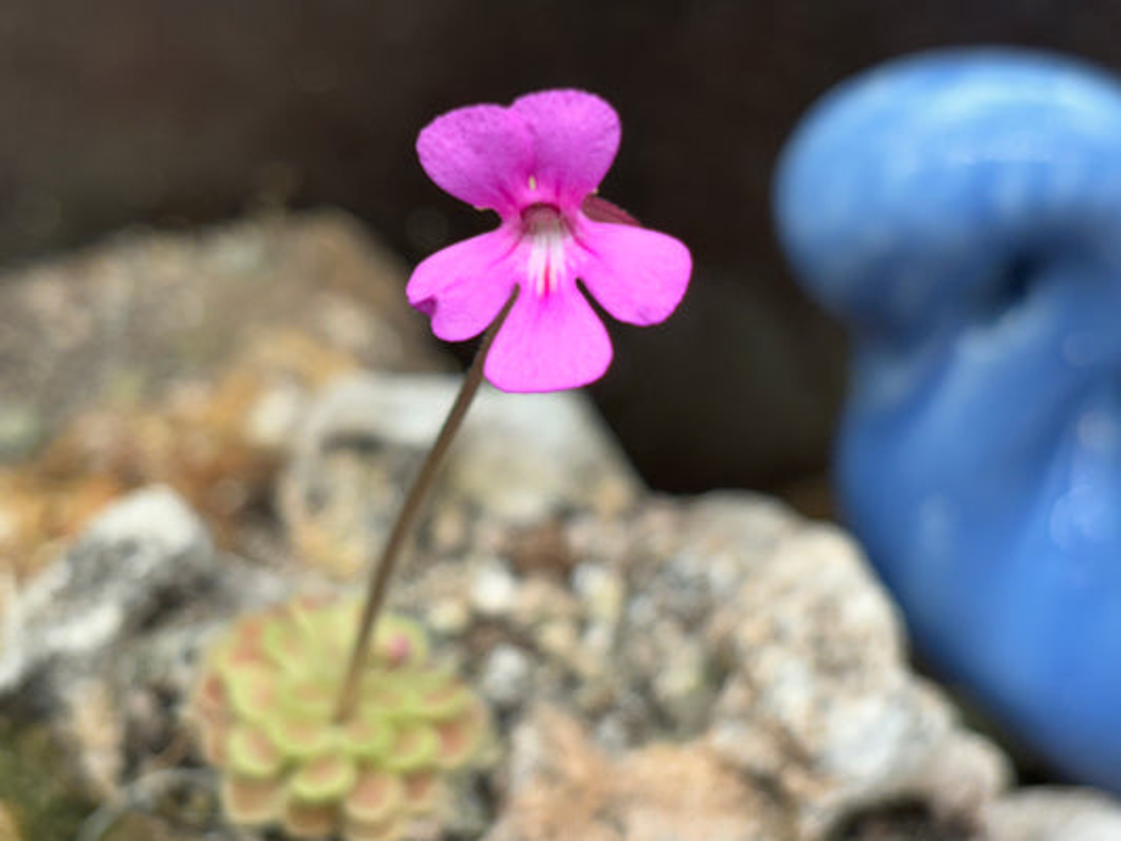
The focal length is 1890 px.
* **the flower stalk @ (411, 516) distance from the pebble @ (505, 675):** 1.6 inches.
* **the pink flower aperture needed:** 0.7 inches.
